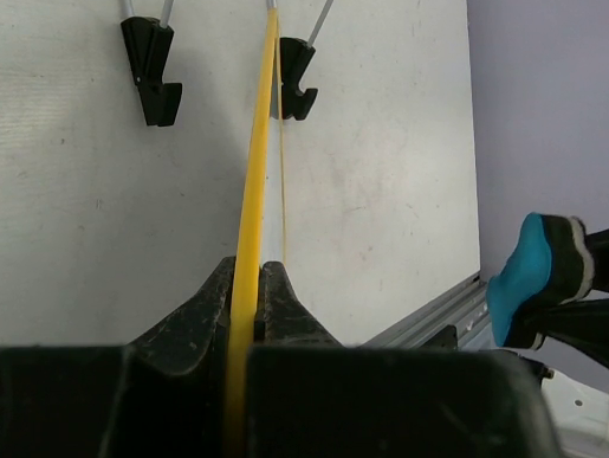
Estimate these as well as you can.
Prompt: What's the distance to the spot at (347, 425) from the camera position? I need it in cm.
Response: around 3.2 cm

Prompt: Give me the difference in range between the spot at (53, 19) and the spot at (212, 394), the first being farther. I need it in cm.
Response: around 19.1 cm

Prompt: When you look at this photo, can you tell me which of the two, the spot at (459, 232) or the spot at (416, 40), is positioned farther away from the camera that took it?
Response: the spot at (459, 232)

